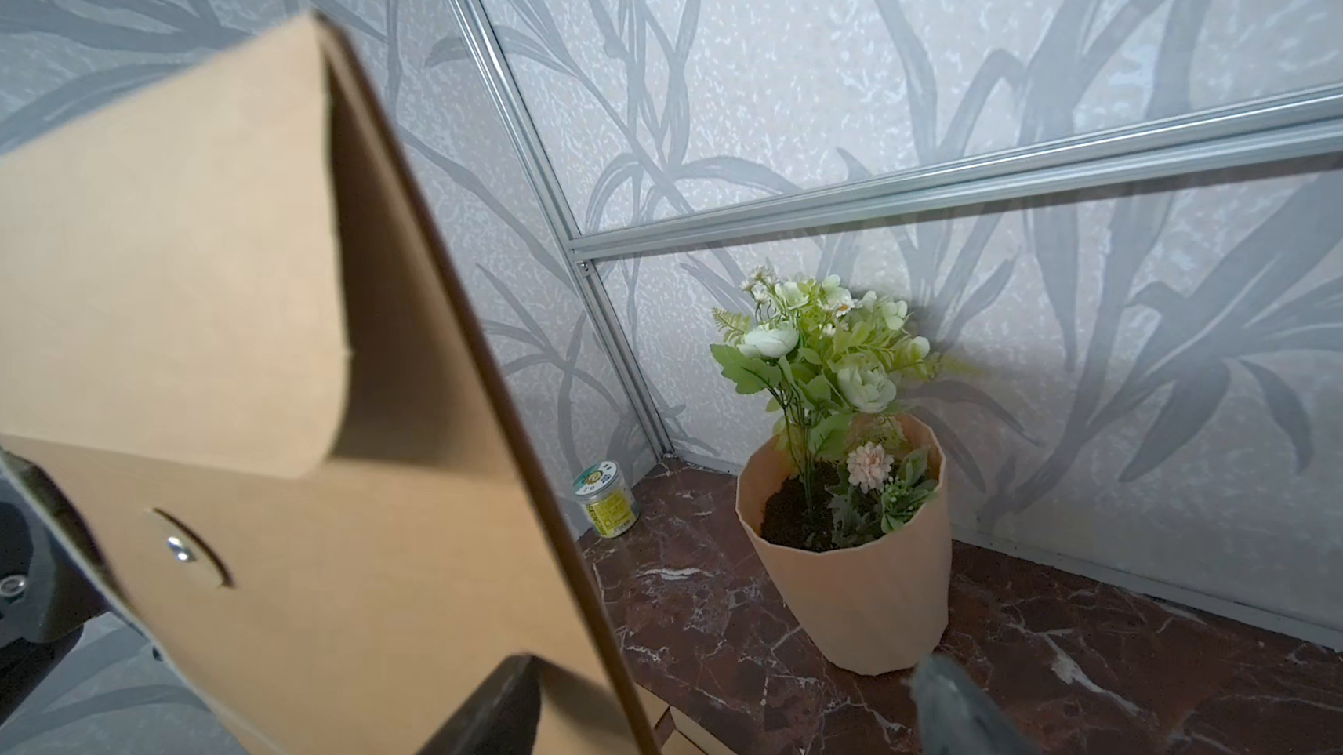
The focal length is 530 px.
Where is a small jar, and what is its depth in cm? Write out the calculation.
Pixel: (606, 501)
Edges: (588, 466), (624, 532)
Apparent size = √((624 - 588)² + (532 - 466)²) = 75 px
Actual size ≈ 11.4 cm
Depth = focal length · actual size / apparent size = 530 · 11.4 / 75 = 80.6 cm
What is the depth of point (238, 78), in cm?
5.2
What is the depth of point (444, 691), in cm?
11.1
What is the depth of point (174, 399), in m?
0.073
